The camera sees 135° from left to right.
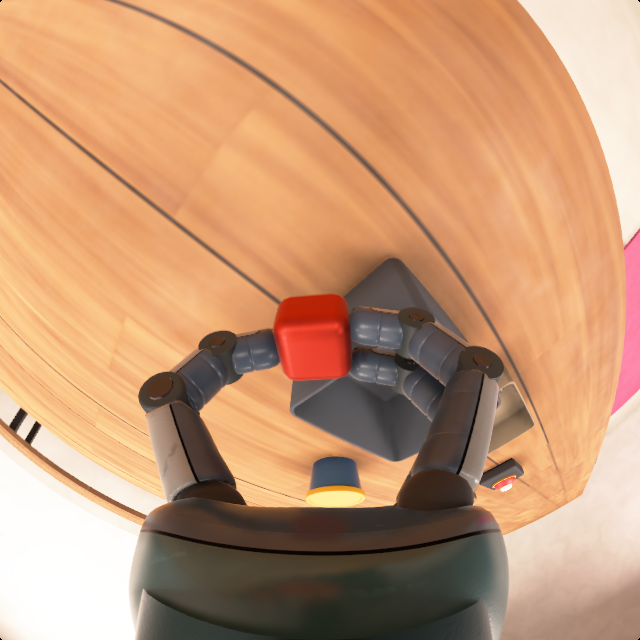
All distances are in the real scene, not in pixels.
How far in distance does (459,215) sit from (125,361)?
0.398 m

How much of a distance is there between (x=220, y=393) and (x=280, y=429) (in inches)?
3.92

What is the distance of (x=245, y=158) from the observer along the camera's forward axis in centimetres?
16.6

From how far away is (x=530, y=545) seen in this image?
256.2 cm

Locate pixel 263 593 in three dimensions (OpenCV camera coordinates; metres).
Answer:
(-0.007, 0.034, 0.021)

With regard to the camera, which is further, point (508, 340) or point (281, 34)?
point (508, 340)

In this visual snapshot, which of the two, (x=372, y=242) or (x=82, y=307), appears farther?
(x=82, y=307)

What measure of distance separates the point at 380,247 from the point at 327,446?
0.302 meters

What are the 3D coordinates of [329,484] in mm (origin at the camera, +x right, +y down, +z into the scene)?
(14, 242, 350)

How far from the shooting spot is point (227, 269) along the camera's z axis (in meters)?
0.216

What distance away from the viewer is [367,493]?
0.512 meters

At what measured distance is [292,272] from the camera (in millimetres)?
219

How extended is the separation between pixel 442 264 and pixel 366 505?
62.9 cm

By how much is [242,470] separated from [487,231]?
20.59 inches

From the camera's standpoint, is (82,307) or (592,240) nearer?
(592,240)

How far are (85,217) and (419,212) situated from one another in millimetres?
301

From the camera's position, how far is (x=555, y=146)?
5.44 inches

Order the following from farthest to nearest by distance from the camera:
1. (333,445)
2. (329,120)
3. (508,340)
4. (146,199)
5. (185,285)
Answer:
(333,445) → (508,340) → (185,285) → (146,199) → (329,120)

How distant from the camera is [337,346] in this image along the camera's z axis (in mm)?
93

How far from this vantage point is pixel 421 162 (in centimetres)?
16.5

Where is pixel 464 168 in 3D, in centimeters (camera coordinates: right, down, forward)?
(11.0, -11.5, 16.4)

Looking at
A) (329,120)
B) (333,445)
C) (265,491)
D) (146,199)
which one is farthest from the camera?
(265,491)

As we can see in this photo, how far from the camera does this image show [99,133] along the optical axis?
0.137m
